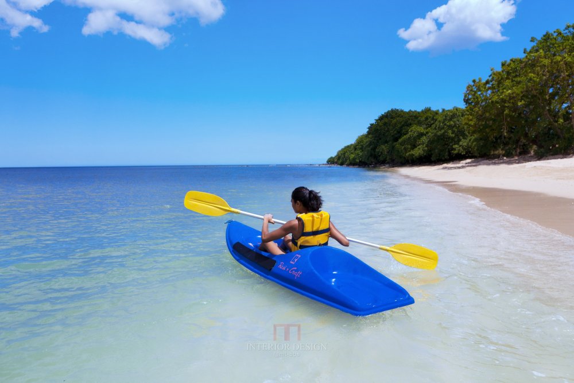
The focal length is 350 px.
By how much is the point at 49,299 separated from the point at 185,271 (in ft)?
5.42

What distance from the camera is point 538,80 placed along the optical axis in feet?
74.7

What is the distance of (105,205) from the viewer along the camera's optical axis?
13945mm

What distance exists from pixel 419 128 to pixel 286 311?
4713cm

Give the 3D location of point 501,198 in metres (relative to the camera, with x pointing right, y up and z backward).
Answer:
(7.13, -0.25, -11.76)

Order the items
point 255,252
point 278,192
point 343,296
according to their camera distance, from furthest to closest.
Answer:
point 278,192 > point 255,252 > point 343,296

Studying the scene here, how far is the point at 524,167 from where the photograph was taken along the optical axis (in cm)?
2044

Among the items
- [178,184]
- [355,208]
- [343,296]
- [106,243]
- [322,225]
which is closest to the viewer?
[343,296]

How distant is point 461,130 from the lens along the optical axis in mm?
38344

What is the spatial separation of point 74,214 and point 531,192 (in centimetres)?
1571

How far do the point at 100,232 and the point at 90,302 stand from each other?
454cm

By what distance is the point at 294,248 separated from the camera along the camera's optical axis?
4.32 m

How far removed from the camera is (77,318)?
369cm

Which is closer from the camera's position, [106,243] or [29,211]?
[106,243]

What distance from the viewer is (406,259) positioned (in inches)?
190

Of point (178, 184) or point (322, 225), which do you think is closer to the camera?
point (322, 225)

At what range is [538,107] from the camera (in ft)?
80.4

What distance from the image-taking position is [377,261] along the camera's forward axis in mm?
5633

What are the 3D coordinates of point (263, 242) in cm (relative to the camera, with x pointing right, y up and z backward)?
(-29, -65, -448)

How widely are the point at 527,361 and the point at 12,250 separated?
25.9ft

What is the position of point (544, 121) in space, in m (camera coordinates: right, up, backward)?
(17.90, 4.87, -24.59)

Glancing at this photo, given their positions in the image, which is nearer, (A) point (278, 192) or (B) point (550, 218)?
(B) point (550, 218)

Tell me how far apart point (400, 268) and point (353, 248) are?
4.51ft
